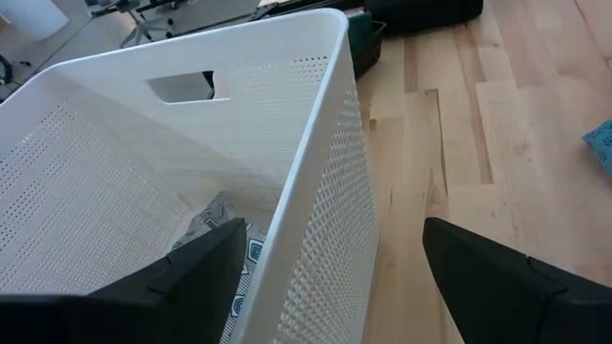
Q: Work out whether point <397, 132> or point <175, 134> is the more distant one.
A: point <397, 132>
Q: So which is further, point <461, 63> or point <563, 217>?
A: point <461, 63>
Q: Is the distance from the camera to point <212, 195> greater than the distance to point <33, 273>?
A: yes
Q: So how far away from us is point <592, 119> in this picture, in cm?
A: 31.0 cm
Q: Roughly how far is point <461, 63> from point <563, 217> in the actual scene, in cm?
A: 24.3 cm
